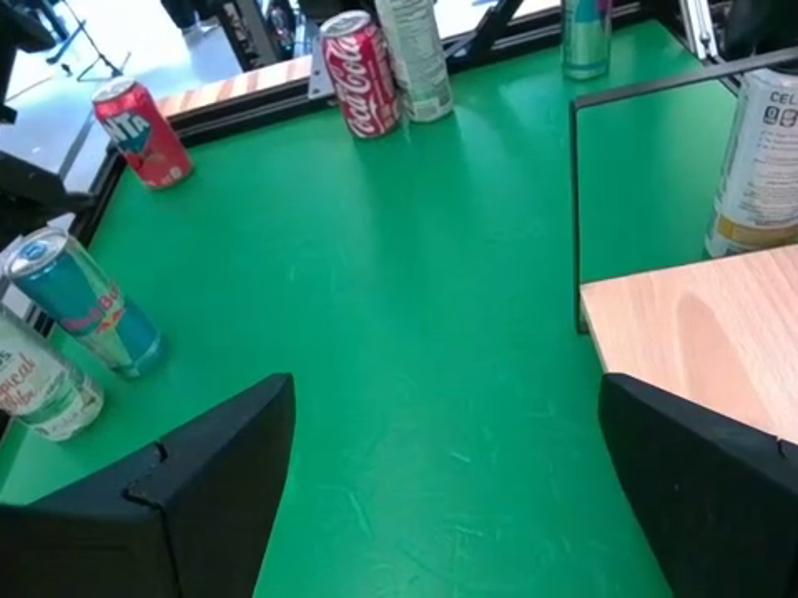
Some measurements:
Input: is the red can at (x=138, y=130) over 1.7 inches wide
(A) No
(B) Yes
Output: (B)
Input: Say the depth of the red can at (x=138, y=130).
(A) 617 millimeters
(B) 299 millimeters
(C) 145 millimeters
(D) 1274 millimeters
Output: (A)
